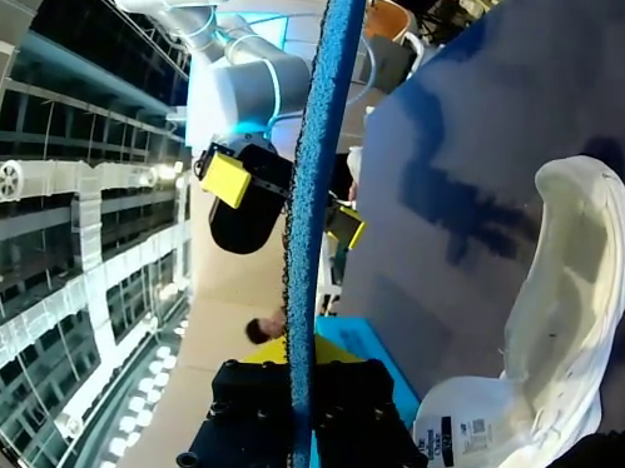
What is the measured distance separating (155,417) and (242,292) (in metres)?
1.512

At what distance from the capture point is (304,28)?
5.494ft

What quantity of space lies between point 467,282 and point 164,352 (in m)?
7.247

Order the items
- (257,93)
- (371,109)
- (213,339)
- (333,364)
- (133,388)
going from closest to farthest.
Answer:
(333,364) < (257,93) < (371,109) < (213,339) < (133,388)

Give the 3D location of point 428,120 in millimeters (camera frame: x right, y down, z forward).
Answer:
(236, -227, 462)

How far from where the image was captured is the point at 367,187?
33.13 inches

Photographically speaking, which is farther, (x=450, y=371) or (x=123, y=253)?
(x=123, y=253)

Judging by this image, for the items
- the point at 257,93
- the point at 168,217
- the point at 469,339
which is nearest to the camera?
the point at 469,339

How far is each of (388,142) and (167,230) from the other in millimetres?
7049

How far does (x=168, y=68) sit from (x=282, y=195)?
23.999 ft

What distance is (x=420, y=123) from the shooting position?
0.500 m

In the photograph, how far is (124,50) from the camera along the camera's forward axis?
3.388 meters

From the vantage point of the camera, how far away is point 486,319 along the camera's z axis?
265mm

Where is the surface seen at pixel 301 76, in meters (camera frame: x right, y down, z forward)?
(-0.015, -0.238, 0.351)

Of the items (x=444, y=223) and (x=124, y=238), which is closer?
(x=444, y=223)

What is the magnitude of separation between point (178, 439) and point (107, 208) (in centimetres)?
523.4

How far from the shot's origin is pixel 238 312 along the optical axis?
8.429 feet

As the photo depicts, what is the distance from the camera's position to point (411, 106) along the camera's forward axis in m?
0.538

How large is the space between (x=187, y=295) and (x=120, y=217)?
313.9 cm

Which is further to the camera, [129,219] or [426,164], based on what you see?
[129,219]

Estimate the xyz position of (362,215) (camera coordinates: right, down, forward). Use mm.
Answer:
(165, -59, 860)

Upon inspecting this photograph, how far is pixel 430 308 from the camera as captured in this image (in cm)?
40.2

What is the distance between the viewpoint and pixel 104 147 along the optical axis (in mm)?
4247
